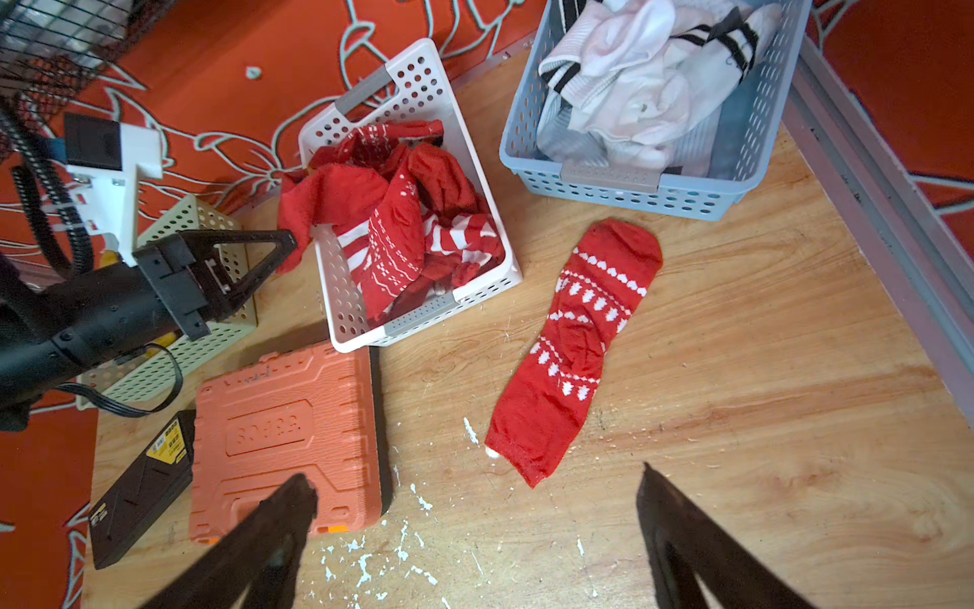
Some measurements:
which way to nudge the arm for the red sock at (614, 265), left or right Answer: Should be right.
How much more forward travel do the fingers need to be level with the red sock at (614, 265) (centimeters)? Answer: Approximately 25.7 cm.
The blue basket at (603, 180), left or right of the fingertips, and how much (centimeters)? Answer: Roughly 10.6 cm right.
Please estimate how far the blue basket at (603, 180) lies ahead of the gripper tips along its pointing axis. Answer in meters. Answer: 0.238 m from the fingertips.
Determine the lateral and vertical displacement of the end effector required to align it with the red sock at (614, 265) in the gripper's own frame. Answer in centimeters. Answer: The gripper should go 13.5 cm right and 3.8 cm down.
